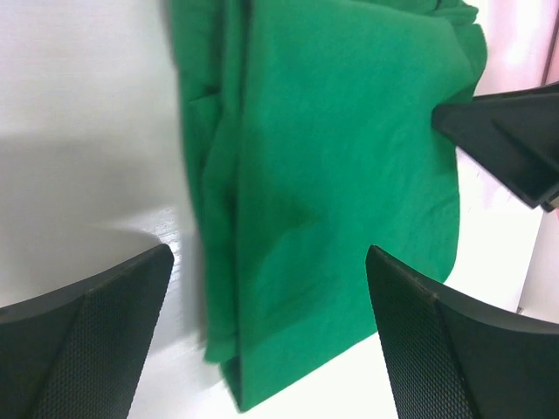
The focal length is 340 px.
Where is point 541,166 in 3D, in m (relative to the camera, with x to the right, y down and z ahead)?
(0.150, -0.027, 0.195)

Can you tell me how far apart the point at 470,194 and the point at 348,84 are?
0.28 metres

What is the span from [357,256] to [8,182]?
0.16 metres

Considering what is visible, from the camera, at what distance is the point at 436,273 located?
0.27 m

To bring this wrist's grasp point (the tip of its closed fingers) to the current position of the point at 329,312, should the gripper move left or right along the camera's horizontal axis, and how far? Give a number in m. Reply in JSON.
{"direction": "right", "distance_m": 0.033}

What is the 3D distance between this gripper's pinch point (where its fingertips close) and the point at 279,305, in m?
0.03

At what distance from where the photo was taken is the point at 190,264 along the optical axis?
160mm

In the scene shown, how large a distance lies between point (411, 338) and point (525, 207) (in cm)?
55.8

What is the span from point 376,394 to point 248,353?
23.7 centimetres

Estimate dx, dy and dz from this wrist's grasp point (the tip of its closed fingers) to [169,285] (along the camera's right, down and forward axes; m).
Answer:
(-0.044, 0.016, 0.005)

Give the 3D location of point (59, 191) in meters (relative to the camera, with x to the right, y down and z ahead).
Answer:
(-0.076, -0.007, 0.117)

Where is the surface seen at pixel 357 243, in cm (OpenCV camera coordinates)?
(4.3, 1.7, 18.7)

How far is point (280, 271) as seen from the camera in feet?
0.51

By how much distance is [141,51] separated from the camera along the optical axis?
12.2 cm

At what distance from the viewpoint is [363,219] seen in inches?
7.31

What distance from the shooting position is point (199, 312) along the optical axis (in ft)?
0.56

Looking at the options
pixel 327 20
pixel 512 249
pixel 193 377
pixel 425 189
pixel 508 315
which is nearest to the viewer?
pixel 508 315

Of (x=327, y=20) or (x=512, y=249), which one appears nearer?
(x=327, y=20)

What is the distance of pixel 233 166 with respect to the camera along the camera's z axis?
13.1 cm

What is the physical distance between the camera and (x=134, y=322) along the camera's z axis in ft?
0.37

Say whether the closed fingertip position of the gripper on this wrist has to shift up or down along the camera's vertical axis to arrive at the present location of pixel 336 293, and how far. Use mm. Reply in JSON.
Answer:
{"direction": "down", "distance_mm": 27}

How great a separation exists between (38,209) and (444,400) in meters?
0.13

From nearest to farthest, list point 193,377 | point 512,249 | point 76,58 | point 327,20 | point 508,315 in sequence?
point 508,315
point 76,58
point 327,20
point 193,377
point 512,249

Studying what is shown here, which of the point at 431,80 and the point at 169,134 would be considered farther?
the point at 431,80

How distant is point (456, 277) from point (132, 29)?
41.1 centimetres

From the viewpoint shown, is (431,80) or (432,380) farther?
(431,80)

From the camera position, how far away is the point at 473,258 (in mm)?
431
